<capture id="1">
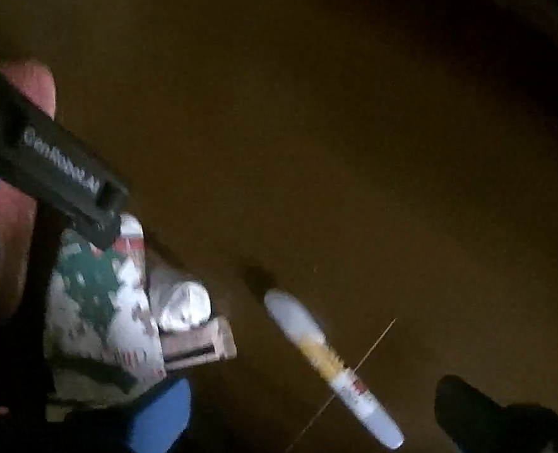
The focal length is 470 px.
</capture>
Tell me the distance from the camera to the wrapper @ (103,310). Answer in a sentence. The camera is separated from the wrapper @ (103,310) by 318 mm.
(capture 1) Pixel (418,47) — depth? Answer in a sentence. By my estimate, pixel (418,47) is 341 mm from the camera.
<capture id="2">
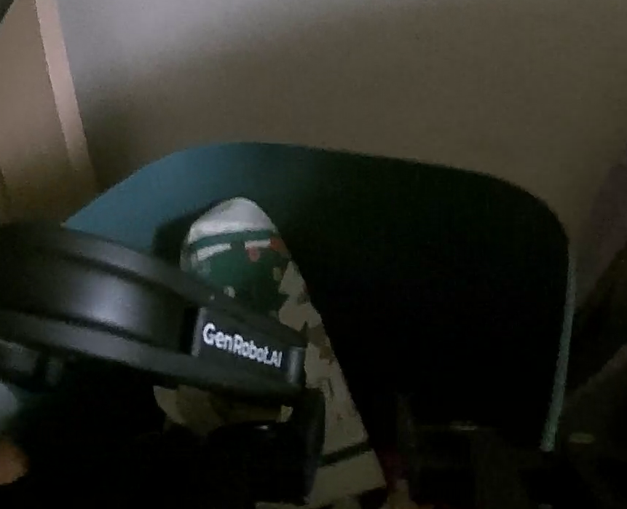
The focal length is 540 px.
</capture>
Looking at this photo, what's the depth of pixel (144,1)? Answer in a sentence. From the lens, pixel (144,1) is about 517 mm away.
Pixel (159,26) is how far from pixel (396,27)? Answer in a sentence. The distance from pixel (396,27) to pixel (159,26) is 261 mm.
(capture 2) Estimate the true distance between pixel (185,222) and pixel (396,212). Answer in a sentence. The distance separating pixel (185,222) and pixel (396,212) is roughly 121 mm.
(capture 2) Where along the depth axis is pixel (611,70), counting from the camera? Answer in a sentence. The range from the camera to pixel (611,70) is 375 mm.
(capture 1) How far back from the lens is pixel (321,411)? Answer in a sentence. In camera coordinates, pixel (321,411) has a depth of 314 mm.
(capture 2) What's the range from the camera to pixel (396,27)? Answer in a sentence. The range from the camera to pixel (396,27) is 438 mm.
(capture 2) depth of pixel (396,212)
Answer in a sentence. Along the camera's viewing axis, pixel (396,212) is 281 mm out.
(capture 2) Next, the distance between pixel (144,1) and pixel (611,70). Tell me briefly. Straight-line distance, pixel (144,1) to pixel (611,70): 468 mm.
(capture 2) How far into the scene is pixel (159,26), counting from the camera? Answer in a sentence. The distance from the camera to pixel (159,26) comes out to 528 mm.
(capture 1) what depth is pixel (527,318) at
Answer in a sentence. The range from the camera to pixel (527,318) is 287 mm.
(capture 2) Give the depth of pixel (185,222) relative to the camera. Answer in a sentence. The depth of pixel (185,222) is 306 mm.
